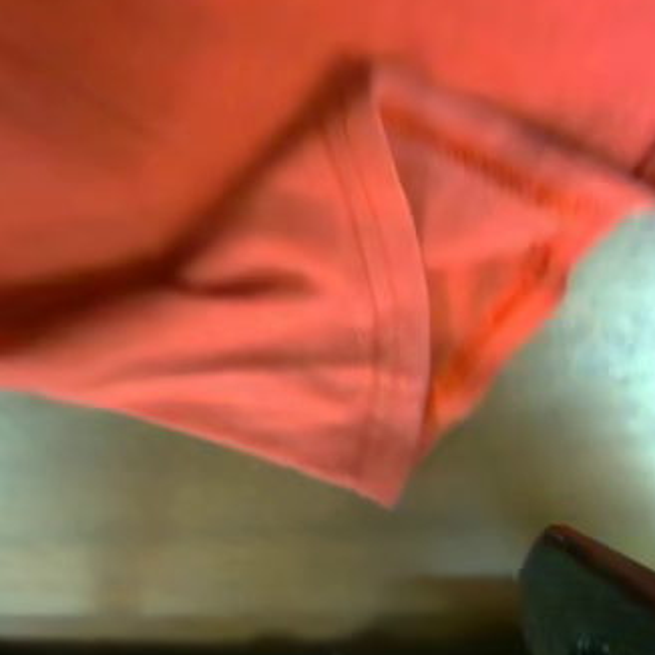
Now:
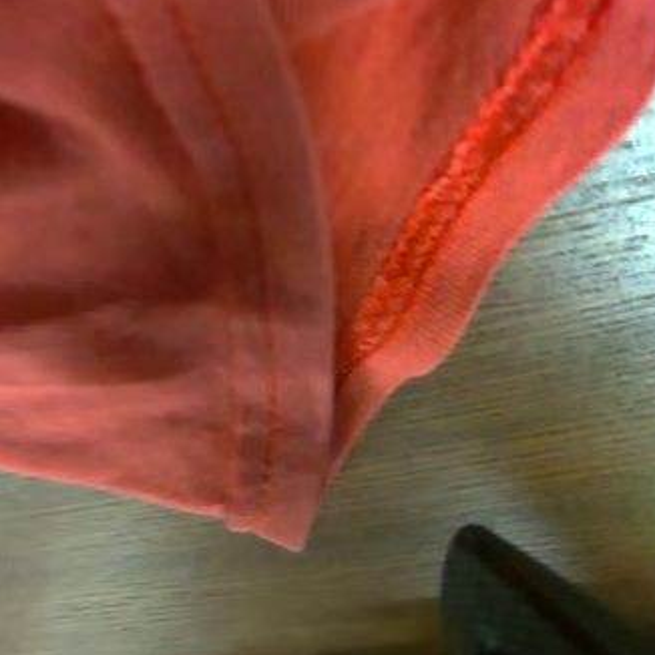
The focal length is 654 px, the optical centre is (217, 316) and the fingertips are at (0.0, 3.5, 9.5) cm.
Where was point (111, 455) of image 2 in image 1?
[293, 447]
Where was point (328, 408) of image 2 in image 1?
[415, 429]
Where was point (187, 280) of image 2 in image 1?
[362, 355]
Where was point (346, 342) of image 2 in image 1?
[429, 396]
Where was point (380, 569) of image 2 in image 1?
[423, 548]
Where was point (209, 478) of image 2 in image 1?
[347, 462]
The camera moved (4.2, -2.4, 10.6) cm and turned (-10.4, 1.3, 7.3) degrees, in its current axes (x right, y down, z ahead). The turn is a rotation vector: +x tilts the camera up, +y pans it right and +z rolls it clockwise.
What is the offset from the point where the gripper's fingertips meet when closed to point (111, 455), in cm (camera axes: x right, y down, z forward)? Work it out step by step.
In image 1: (293, 447)
Lens distortion: small
With the camera's turn undone = (293, 447) rotated by (10.4, -1.3, -7.3) degrees = (285, 317)
Disparity in x = 285 - 111 = 174 px
Pixels from centre = 285 - 217 = 68 px
Depth = (focal length · move right - pixels from centre · move ahead) / disparity = (654 · 4.2 - 68 · 10.6) / 174 = (2746.8 - 720.8) / 174 = 2026 / 174 = 11.6 cm
Right of the camera = (x - centre x) · depth / focal length = (111 - 217) · 11.6 / 654 = -1.9 cm
Down from the camera = (y - centre y) · depth / focal length = (455 - 316) · 11.6 / 654 = 2.5 cm
From the fingertips = (right, down, depth) - fingertips = (-1.9, 2.5, 11.6) - (0.0, 3.5, 9.5) = (-1.9, -1.0, 2.1) cm
Between the fingers? no
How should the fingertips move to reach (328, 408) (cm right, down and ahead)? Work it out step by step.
In image 1: (415, 429)
Lens distortion: small
With the camera's turn undone = (415, 429) rotated by (10.4, -1.3, -7.3) degrees = (402, 285)
Disparity in y = 285 - 408 = -123 px
Pixels from centre = 285 - 316 = -31 px
Depth = (focal length · move down - pixels from centre · move ahead) / disparity = (654 · (-2.4) - (-31) · 10.6) / (-123) = (-1569.6 - (-328.6)) / (-123) = -1241 / (-123) = 10.1 cm
Right of the camera = (x - centre x) · depth / focal length = (328 - 217) · 10.1 / 654 = 1.7 cm
Down from the camera = (y - centre y) · depth / focal length = (408 - 316) · 10.1 / 654 = 1.4 cm
From the fingertips = (right, down, depth) - fingertips = (1.7, 1.4, 10.1) - (0.0, 3.5, 9.5) = (1.7, -2.1, 0.6) cm
Between the fingers? maybe
